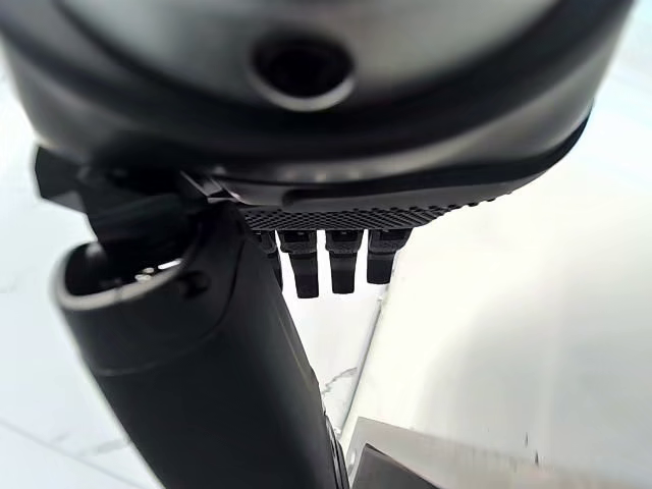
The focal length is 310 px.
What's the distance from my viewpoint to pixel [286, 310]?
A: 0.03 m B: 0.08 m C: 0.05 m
B
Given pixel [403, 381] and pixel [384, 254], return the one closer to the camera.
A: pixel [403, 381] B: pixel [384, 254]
B
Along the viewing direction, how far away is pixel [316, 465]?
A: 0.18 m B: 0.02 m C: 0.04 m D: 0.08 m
D
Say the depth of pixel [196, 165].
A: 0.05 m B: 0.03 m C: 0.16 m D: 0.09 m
A
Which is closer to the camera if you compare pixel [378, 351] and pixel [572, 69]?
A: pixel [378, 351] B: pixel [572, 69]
B
